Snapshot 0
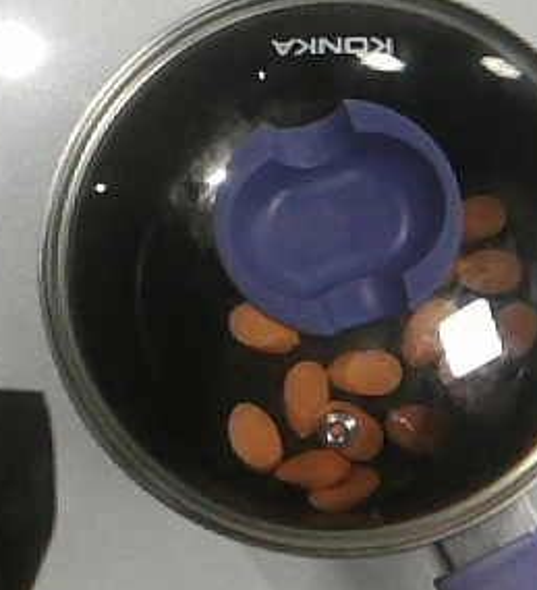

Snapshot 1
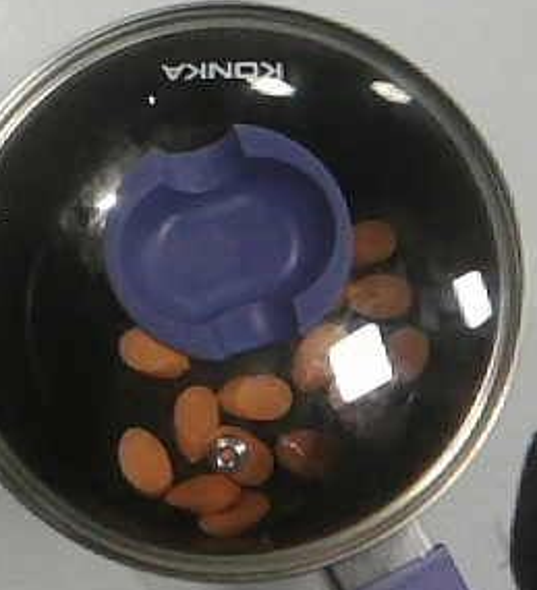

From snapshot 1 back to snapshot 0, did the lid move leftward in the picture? no
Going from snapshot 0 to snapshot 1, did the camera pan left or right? right
